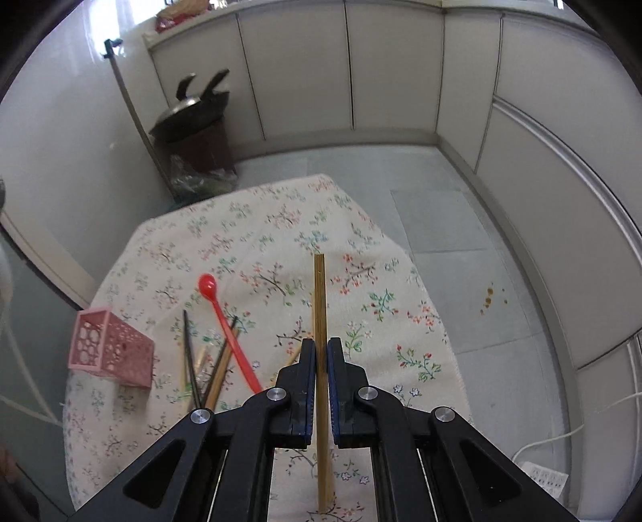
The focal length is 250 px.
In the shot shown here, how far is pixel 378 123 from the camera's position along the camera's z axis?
928mm

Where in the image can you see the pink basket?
[110, 347]

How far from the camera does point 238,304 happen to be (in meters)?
0.303

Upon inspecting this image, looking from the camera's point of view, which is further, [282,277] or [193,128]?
[193,128]

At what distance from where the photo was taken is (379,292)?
0.965 feet

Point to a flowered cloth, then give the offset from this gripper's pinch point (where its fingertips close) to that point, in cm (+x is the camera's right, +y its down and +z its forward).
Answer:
[281,225], offset (-6.4, -12.3, 23.7)

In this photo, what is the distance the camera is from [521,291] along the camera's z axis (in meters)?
0.544

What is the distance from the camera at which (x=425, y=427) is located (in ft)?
0.199

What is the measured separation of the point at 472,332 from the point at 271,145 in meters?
1.079

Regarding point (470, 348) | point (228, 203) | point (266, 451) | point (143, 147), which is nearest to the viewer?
point (266, 451)

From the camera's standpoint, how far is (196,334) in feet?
0.934

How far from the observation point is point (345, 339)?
0.874 feet

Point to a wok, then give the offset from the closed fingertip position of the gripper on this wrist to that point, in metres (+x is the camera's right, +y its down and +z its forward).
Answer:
[192,113], offset (-0.416, -0.578, 0.443)

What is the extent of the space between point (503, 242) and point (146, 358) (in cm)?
94.4

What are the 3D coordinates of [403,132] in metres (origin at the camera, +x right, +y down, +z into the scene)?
(0.378, -0.699, 0.959)

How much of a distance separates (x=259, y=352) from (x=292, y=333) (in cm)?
4.5

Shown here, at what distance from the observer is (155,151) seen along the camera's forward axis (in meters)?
0.709

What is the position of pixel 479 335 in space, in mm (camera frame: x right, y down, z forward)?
(378, 129, 501)

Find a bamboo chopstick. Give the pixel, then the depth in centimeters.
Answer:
(319, 297), 13.3 centimeters

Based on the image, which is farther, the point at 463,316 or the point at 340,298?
the point at 463,316

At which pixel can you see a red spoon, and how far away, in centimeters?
(224, 321), 28.5 centimeters

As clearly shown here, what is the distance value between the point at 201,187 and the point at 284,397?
861 mm
